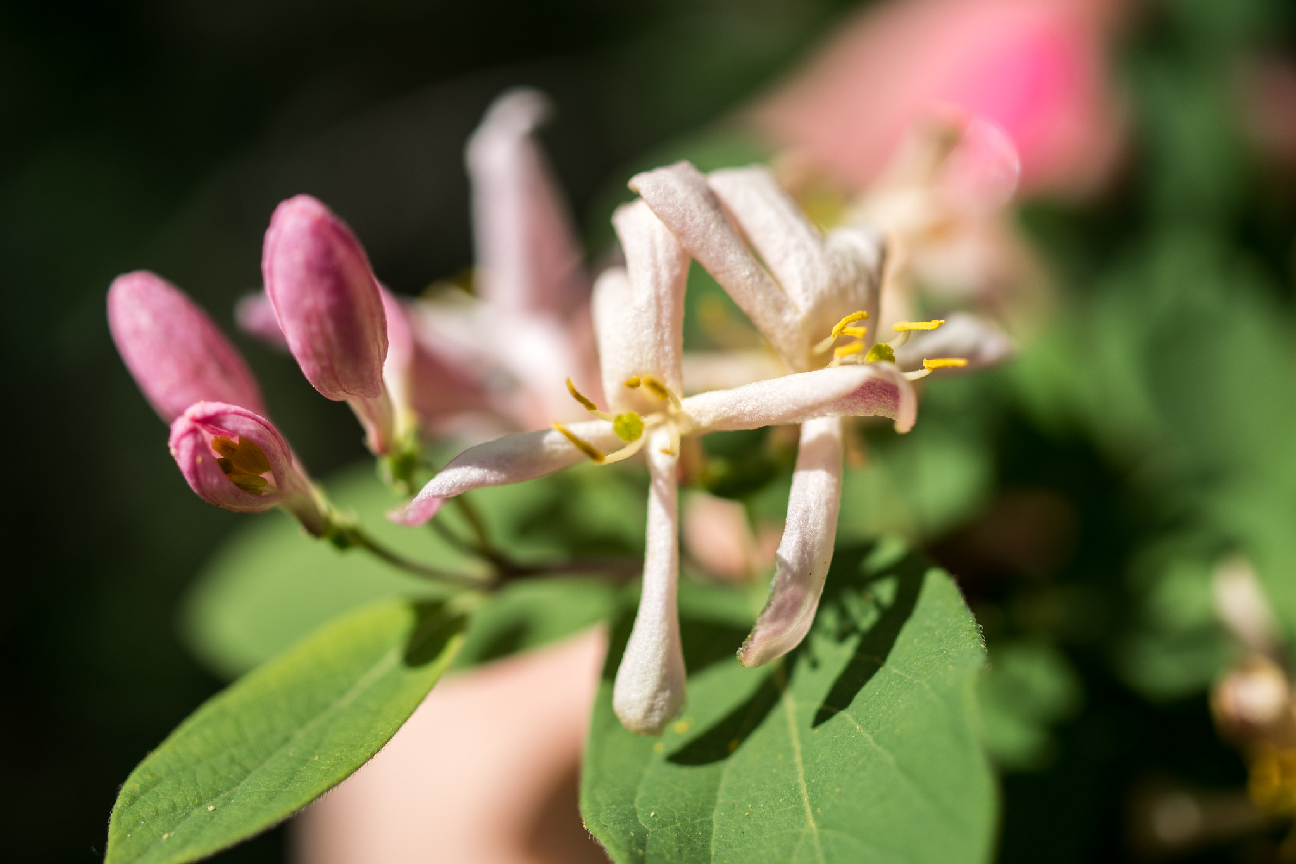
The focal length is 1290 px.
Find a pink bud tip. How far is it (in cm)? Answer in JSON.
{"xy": [326, 299], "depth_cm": 5.5}
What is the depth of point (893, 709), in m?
0.054
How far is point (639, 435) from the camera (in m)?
0.060
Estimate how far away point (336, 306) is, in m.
0.055
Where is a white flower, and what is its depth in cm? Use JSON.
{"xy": [657, 430], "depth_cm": 6.1}
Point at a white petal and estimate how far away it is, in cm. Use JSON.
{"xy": [656, 610], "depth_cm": 5.7}
